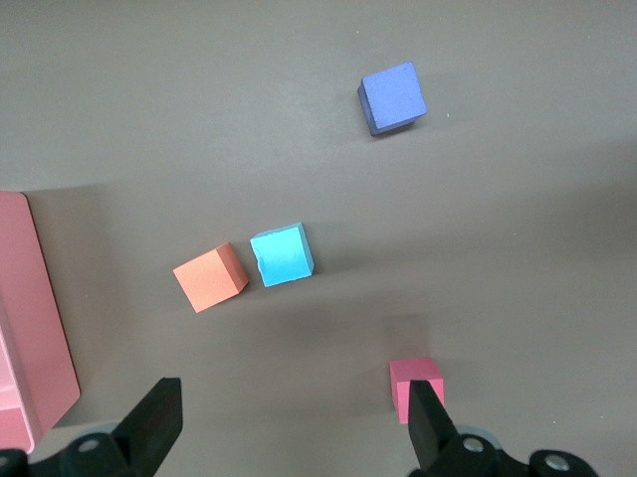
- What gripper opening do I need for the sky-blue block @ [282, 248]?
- Something like 62 millimetres.
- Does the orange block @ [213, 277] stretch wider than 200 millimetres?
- No.
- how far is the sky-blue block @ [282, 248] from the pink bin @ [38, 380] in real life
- Around 339 millimetres.
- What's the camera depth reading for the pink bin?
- About 465 millimetres from the camera.
